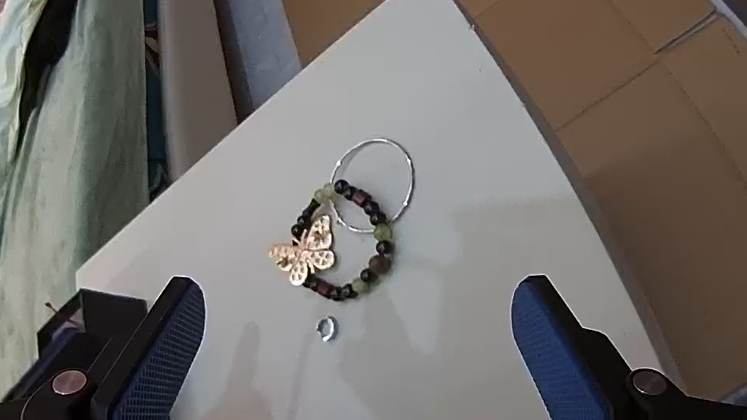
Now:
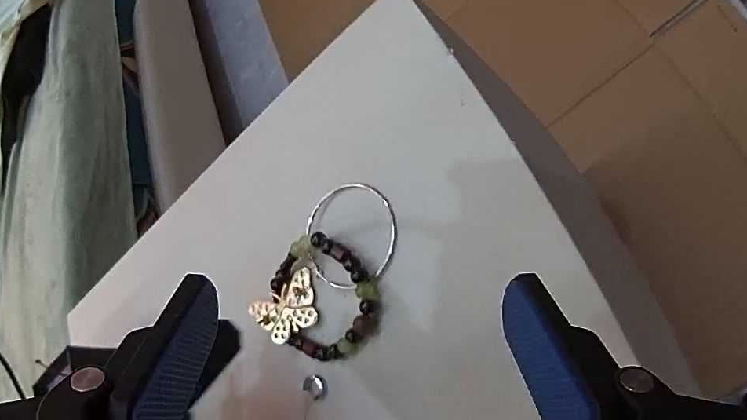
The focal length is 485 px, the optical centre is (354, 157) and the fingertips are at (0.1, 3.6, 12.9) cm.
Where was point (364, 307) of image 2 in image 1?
[381, 248]
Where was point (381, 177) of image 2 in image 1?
[404, 137]
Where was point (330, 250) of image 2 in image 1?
[352, 196]
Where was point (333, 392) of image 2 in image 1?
[344, 334]
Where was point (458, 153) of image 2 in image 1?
[480, 136]
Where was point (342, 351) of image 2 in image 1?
[356, 290]
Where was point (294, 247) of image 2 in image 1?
[318, 194]
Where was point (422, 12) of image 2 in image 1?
out of view
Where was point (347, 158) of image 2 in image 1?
[369, 119]
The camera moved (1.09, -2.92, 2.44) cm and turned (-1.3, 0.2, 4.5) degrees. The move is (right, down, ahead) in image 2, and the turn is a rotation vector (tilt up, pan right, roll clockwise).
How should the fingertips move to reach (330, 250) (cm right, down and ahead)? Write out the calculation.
In image 1: (352, 196)
Lens distortion: small
Without the rotation = (352, 196) rotated by (1.3, -0.2, -4.5) degrees = (353, 185)
Disparity in y = 185 − 250 = -65 px
Pixels from centre = 185 − 157 = 28 px
Depth = (focal length × move down − pixels from centre × move ahead) ÷ disparity = (485 × (-2.92) − 28 × 2.44) ÷ (-65) = (-1416.2 − 68.32) ÷ (-65) = -1484.52 ÷ (-65) = 22.8 cm
Right of the camera = (x − centre x) × depth ÷ focal length = (330 − 354) × 22.8 ÷ 485 = -1.1 cm
Down from the camera = (y − centre y) × depth ÷ focal length = (250 − 157) × 22.8 ÷ 485 = 4.4 cm
Offset = (right, down, depth) − fingertips = (-1.1, 4.4, 22.8) − (0.1, 3.6, 12.9) = (-1.2, 0.8, 9.9) cm
Between the fingers? no
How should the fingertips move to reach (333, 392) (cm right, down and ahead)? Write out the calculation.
In image 1: (344, 334)
Lens distortion: too large to triangulate
Depth ≈ 21.5 cm
Right of the camera ≈ -1.0 cm
Down from the camera ≈ 11.4 cm
Offset = (right, down, depth) − fingertips = (-1.0, 11.4, 21.5) − (0.1, 3.6, 12.9) = (-1.1, 7.8, 8.6) cm
Between the fingers? no
